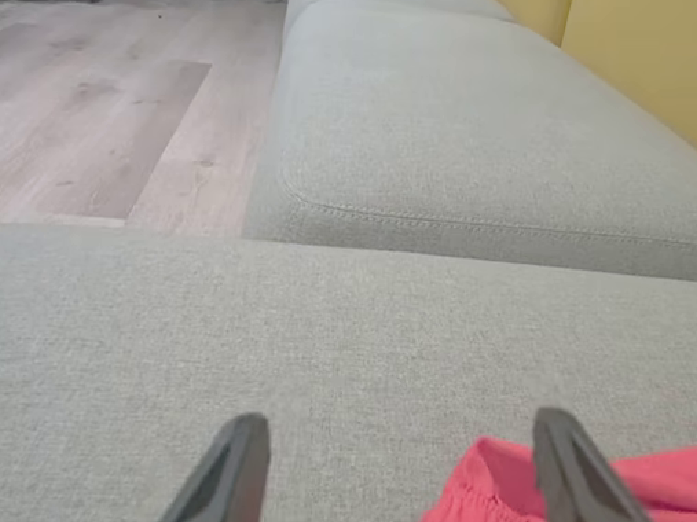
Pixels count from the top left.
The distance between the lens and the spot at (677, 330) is 39 cm.
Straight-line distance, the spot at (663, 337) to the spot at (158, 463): 28 cm.
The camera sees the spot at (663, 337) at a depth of 38 cm.
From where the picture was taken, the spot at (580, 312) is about 40 cm away.
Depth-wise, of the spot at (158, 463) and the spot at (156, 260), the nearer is the spot at (158, 463).
